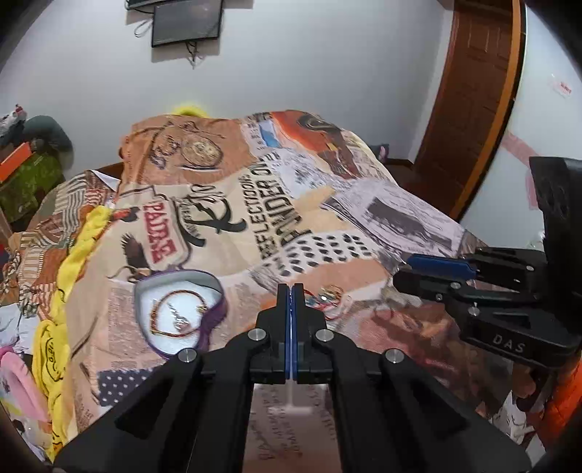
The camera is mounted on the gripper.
Q1. How much farther away does pixel [313, 177] sit than pixel [269, 345]? In inches, please.
A1. About 12.7 inches.

Q2. I'm wondering how far the purple heart-shaped jewelry box near [178, 309] is from pixel [287, 263]. In inches, please.
A2. I'd say 4.9 inches.

Q3. Tell me the distance from the viewpoint to the purple heart-shaped jewelry box near [178, 309]. In inches, please.
A3. I'd say 7.7 inches.

Q4. how much behind pixel [287, 263] is pixel [306, 103]
In inches, please.
A4. The gap is 44.9 inches.

Q5. How far does pixel [425, 128] lie from the point of view of this shot? In inches, please.
A5. 67.9 inches, roughly.

Q6. How much distance separates the camera from pixel [412, 302]? In inches, please.
A6. Looks like 8.2 inches.

Q7. Tell me how far into the scene pixel [194, 298] sits, measured from the camera. In inches, please.
A7. Approximately 8.3 inches.

